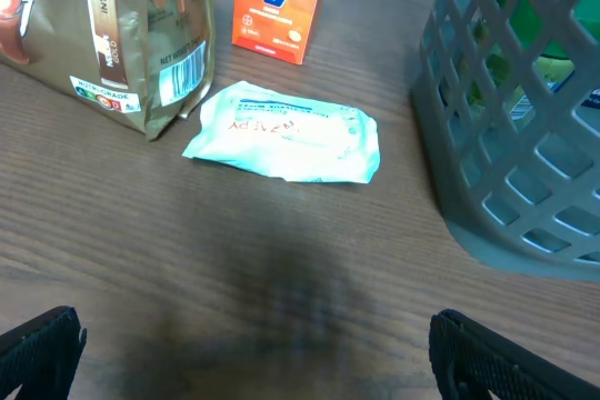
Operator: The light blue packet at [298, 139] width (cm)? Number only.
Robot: 5.8
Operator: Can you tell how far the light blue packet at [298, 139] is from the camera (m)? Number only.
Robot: 0.235
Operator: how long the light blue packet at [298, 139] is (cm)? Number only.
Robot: 12.8
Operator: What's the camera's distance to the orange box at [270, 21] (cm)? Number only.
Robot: 30.2
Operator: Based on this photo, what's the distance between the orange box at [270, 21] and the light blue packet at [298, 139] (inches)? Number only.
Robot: 5.1
